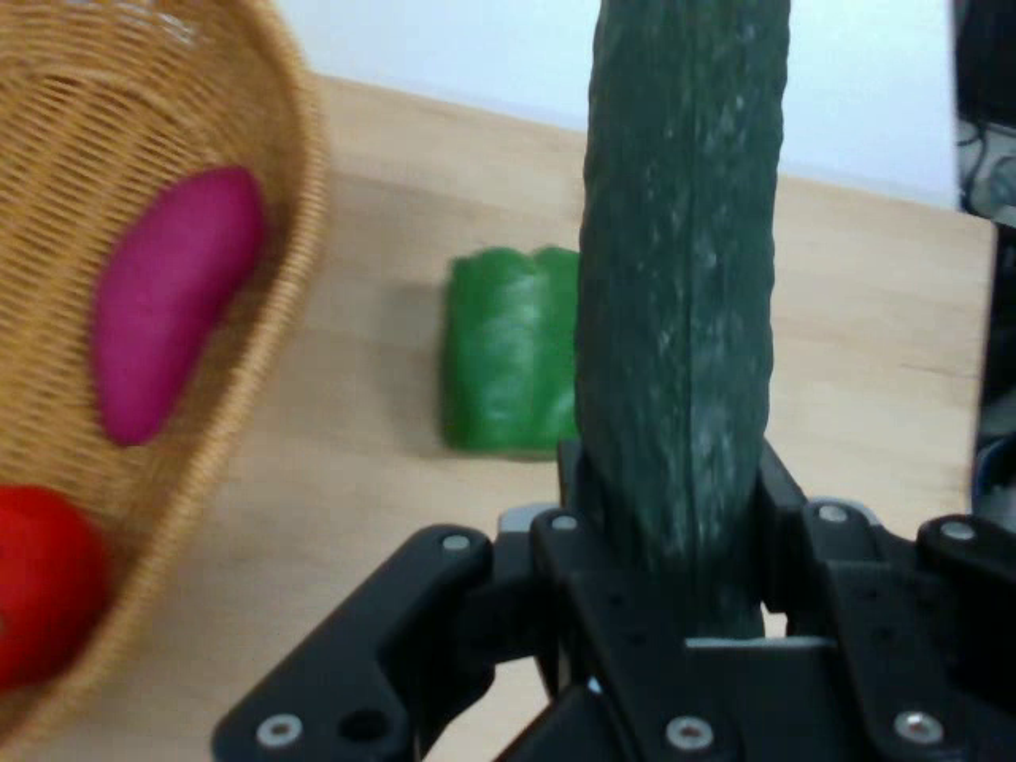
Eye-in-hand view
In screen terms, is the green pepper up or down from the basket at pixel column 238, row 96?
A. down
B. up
A
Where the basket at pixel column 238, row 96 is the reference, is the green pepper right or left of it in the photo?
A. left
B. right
B
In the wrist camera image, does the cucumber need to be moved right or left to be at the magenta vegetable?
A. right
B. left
B
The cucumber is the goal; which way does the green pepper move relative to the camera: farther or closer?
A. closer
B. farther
A
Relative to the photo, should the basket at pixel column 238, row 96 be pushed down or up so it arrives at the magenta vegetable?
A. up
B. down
B
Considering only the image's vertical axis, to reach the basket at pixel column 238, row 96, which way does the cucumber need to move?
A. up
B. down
A
